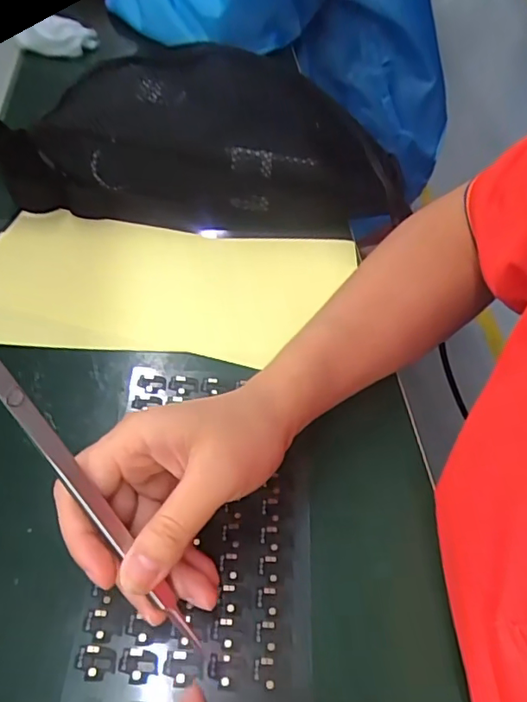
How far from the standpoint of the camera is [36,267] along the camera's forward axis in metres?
0.413

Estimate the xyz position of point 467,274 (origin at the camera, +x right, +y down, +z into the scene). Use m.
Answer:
(0.125, -0.047, 0.349)

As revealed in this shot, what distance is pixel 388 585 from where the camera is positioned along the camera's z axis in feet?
0.928

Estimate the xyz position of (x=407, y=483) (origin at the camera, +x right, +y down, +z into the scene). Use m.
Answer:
(0.084, 0.077, 0.326)

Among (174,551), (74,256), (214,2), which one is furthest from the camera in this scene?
(214,2)

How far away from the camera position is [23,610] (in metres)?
0.262

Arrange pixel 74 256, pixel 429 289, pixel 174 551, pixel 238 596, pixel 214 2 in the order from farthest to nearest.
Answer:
pixel 214 2, pixel 74 256, pixel 429 289, pixel 238 596, pixel 174 551

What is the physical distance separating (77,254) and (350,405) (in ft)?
0.773

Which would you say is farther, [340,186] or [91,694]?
[340,186]

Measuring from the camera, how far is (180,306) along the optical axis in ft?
1.437

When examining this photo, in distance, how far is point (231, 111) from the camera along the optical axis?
1.501 ft

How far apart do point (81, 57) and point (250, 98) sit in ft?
1.055

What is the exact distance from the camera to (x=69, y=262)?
41.9 centimetres

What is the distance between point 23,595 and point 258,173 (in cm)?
31.9

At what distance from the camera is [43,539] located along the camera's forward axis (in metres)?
0.283

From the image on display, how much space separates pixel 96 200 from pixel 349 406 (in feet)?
0.869

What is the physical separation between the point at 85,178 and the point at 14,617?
31.9 cm

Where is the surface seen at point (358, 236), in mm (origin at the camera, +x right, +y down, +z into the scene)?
(73, -89, 443)

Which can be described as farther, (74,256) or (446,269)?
(74,256)

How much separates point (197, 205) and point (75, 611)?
30.0cm

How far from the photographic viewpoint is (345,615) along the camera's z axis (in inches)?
10.61

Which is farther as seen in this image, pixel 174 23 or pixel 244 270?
pixel 174 23

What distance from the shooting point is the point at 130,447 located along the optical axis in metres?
0.244
